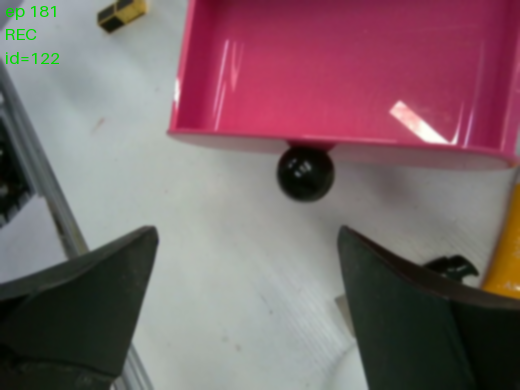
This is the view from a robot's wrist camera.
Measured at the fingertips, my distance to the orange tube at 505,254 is 19.7 cm.
